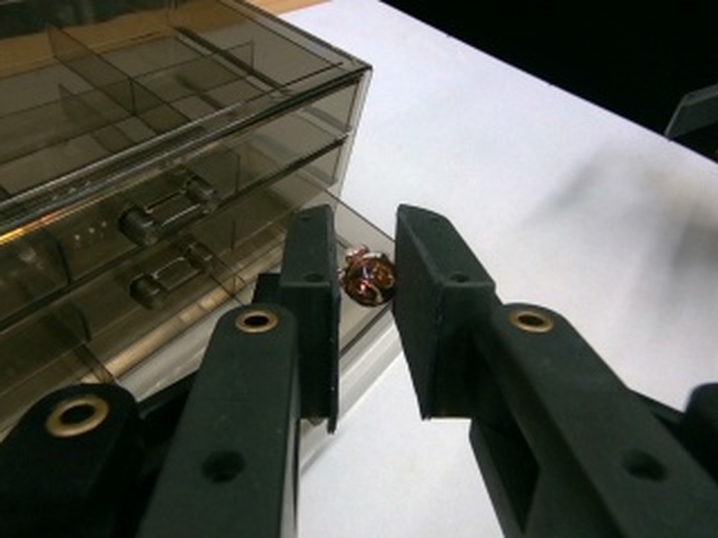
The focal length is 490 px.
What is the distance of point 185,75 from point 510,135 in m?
0.276

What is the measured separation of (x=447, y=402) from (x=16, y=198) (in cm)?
12.2

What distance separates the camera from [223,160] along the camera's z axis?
175mm

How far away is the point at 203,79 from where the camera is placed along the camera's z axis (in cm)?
27.1

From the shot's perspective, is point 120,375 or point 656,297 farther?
point 656,297

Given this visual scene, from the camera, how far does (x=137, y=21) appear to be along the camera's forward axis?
0.247 metres

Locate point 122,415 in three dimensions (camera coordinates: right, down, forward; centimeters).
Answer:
(-3.0, 1.9, 6.0)

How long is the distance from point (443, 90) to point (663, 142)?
219mm

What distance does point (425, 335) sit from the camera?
0.089 metres

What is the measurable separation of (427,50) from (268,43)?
0.323 meters

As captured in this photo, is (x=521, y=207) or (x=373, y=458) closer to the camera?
(x=373, y=458)

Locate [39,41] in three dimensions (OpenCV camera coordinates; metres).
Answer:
(-0.149, -0.106, 0.216)

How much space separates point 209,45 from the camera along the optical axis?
25.9 cm

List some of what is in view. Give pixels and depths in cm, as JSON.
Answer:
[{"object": "drawer", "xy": [225, 294], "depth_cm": 23.6}]

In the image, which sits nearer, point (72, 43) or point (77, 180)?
point (77, 180)

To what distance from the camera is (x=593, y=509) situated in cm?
5.0

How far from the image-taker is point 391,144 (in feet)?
1.247

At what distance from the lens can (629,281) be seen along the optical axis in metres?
0.332
